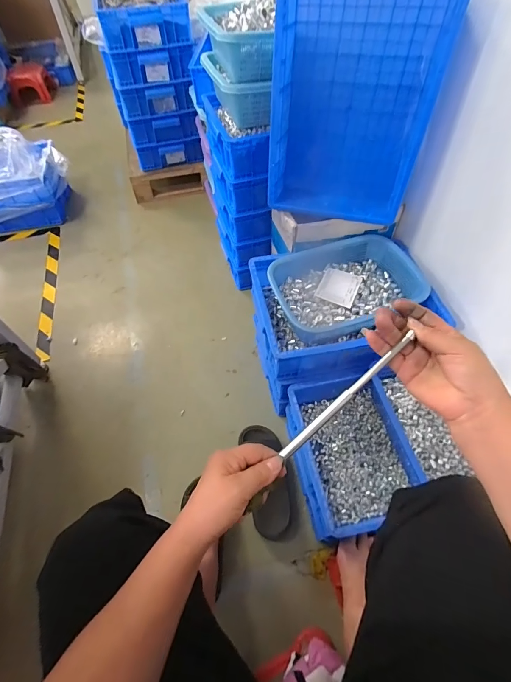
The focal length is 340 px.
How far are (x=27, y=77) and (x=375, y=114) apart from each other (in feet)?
7.11

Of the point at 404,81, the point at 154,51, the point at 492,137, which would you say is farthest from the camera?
the point at 154,51

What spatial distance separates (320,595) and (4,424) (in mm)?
829

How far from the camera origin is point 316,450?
0.79 metres

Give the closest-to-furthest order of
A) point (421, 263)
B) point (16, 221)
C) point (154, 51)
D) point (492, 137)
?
point (492, 137) → point (421, 263) → point (154, 51) → point (16, 221)

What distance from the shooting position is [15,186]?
123.3 cm

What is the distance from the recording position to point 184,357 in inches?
42.01

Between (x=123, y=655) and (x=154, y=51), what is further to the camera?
(x=154, y=51)

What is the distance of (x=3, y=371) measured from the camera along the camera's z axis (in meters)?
0.82

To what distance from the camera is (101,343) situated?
3.602 ft

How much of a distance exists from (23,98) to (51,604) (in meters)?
2.57

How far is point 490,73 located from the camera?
560 mm

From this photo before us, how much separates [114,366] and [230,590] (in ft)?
2.22

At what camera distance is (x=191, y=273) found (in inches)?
50.48

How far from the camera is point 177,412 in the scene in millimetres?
962

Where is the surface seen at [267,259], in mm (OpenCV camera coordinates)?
(29, -207, 853)

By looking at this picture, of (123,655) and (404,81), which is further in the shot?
(404,81)

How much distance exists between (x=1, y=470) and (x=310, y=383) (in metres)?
0.72

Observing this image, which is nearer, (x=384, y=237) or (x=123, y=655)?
(x=123, y=655)

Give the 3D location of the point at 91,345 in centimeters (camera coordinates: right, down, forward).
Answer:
(-54.0, 1.5, 110.0)

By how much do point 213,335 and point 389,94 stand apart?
76.8 centimetres

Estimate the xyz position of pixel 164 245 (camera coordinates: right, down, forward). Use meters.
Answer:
(-0.377, -0.396, 1.384)

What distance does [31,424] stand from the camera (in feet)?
3.10
